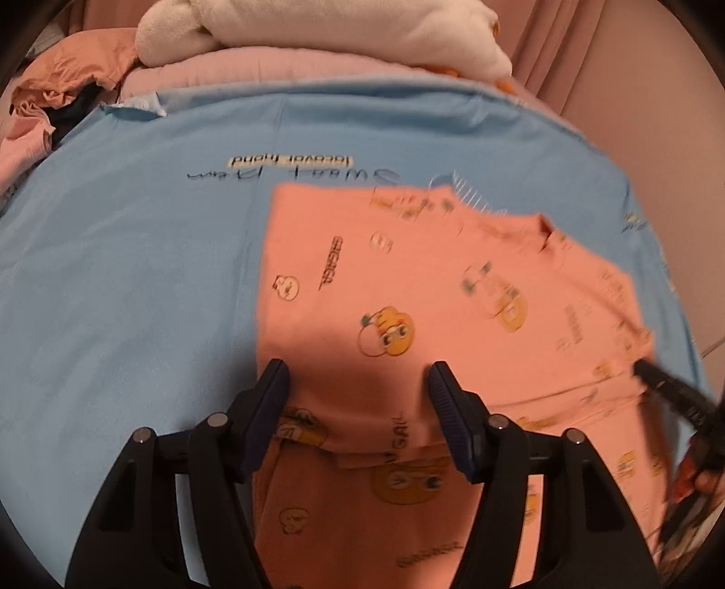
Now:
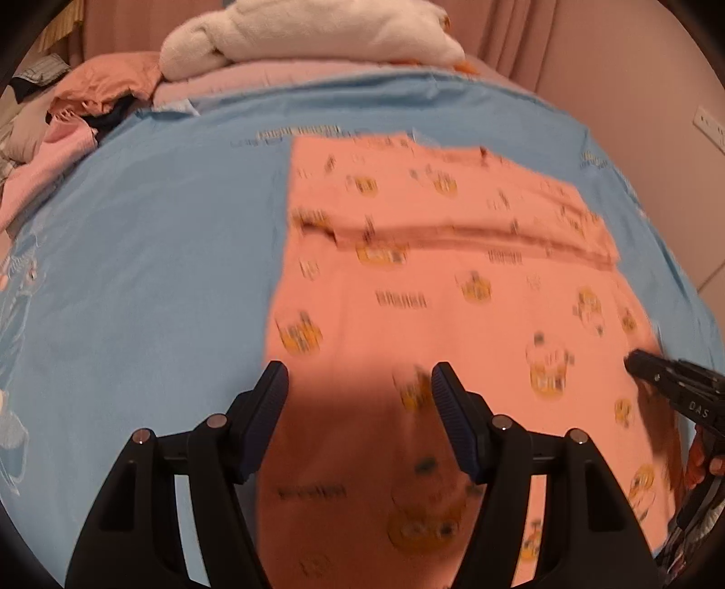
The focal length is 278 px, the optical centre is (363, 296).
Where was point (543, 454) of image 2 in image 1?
on the gripper
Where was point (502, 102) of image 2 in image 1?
[552, 140]
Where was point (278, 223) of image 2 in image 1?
hidden
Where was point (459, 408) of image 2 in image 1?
on the gripper
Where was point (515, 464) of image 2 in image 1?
on the gripper
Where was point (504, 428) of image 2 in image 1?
on the gripper
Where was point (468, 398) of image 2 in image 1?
on the gripper
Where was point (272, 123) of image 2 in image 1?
[253, 140]
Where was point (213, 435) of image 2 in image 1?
on the gripper
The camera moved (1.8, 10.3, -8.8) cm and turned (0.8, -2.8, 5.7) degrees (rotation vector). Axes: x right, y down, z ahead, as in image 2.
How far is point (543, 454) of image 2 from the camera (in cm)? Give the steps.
In image 1: it moves with the camera, so can't triangulate
Depth by eye: about 5.9 cm
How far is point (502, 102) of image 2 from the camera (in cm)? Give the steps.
In image 1: (552, 140)
Lens distortion: too large to triangulate
Depth by eye: about 38.9 cm
